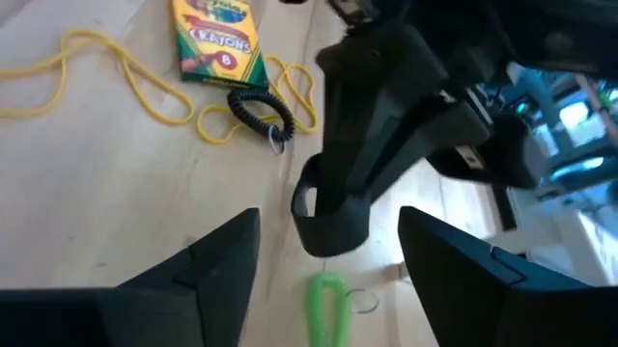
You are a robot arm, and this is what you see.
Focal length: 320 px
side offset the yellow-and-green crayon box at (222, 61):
0.076m left
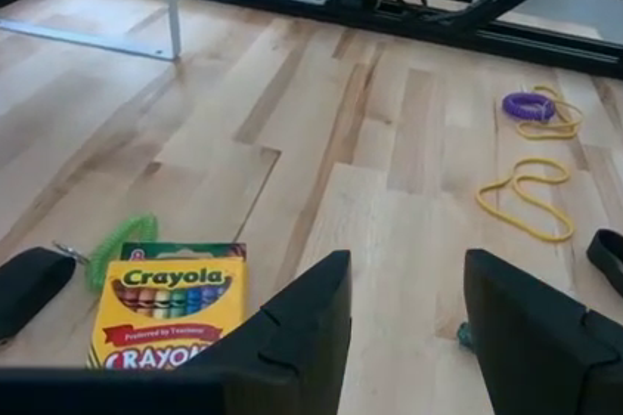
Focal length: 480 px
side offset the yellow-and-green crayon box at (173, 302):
0.112m left
